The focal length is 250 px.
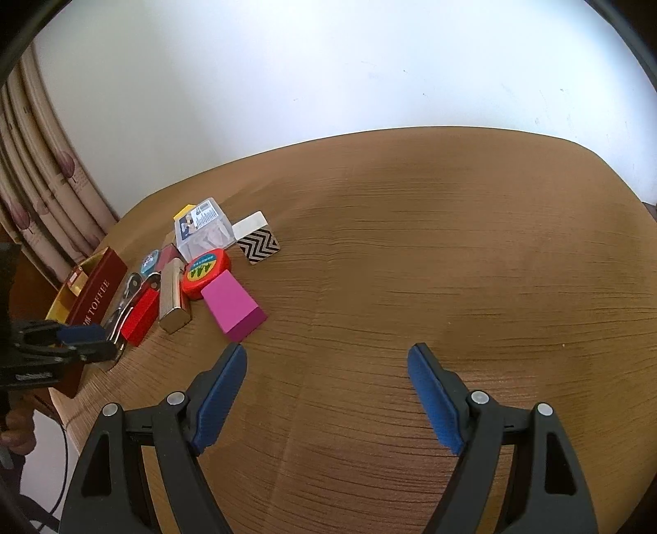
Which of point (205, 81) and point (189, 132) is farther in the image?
point (189, 132)

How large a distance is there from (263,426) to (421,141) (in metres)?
0.38

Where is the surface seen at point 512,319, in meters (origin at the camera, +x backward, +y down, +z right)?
(-0.117, 0.023, 0.112)

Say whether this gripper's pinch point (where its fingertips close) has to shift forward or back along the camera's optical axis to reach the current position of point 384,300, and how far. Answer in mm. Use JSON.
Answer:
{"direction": "forward", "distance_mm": 26}

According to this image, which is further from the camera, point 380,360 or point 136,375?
point 136,375

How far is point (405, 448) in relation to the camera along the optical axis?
95 mm

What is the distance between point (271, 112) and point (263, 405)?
1.602 ft

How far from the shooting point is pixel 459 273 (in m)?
0.15

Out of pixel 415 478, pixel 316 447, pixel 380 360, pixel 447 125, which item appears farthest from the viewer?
pixel 447 125

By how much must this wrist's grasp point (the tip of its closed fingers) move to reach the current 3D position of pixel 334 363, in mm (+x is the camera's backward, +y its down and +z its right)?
(-8, 11, 5)

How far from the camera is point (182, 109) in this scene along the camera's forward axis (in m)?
0.41

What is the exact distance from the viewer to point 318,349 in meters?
0.15

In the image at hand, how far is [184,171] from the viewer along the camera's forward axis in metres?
0.57

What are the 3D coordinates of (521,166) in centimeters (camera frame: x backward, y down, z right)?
(-20.9, -13.6, 23.8)

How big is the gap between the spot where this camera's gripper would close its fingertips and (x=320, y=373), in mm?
18

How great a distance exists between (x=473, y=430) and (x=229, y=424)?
0.13 m

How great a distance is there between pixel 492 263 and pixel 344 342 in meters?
0.12

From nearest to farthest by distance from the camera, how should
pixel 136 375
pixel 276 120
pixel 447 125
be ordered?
1. pixel 136 375
2. pixel 447 125
3. pixel 276 120

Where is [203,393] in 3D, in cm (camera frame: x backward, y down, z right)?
(-7.3, 3.9, -4.1)

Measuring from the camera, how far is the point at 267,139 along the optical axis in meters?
0.46

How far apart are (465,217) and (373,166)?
5.75 inches

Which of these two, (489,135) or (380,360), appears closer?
(380,360)

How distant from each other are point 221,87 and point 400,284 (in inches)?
19.95

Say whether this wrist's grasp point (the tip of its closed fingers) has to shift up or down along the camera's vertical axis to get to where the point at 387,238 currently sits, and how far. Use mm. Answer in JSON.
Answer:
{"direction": "up", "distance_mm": 69}

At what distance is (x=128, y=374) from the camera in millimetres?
176

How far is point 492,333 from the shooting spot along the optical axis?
0.12 meters

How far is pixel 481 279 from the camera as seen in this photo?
0.463ft
